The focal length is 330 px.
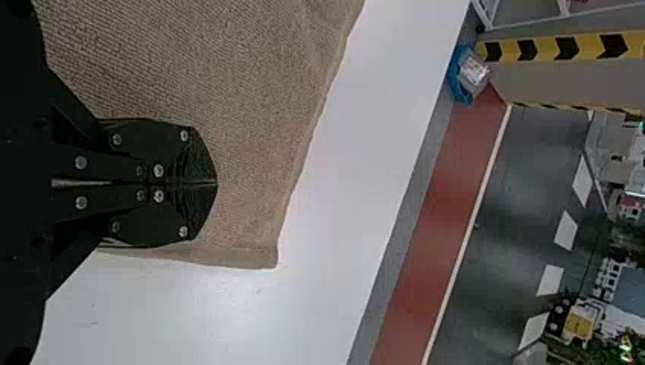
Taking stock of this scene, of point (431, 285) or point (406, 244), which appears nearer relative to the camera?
point (406, 244)

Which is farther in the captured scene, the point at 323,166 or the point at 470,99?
the point at 470,99

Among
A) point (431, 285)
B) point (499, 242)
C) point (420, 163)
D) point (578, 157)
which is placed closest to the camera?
point (420, 163)

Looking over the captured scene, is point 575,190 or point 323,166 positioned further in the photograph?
point 575,190

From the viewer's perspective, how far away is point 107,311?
19.2 cm

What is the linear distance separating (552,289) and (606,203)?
178.79 inches

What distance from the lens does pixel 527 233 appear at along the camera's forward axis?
4.14m

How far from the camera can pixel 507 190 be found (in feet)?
10.53

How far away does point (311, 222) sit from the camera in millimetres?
291

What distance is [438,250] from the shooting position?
2.41m

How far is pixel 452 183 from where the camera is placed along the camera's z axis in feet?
7.54

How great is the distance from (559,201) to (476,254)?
3.00 meters

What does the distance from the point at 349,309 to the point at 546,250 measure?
6.08m

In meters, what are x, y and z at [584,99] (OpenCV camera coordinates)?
(1.661, -0.526, 2.111)

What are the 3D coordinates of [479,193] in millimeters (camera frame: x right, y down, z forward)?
(1255, 105, 2710)

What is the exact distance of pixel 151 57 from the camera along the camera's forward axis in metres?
0.17

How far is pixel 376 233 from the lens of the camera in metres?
0.36

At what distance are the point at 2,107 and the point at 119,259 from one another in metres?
0.11

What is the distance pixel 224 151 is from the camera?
212mm

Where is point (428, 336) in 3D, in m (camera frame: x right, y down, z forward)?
(0.814, 1.259, 2.653)

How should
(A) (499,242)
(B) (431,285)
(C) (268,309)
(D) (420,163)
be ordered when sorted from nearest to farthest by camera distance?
(C) (268,309)
(D) (420,163)
(B) (431,285)
(A) (499,242)

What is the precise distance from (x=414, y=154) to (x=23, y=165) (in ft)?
1.11

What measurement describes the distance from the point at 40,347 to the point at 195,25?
192mm
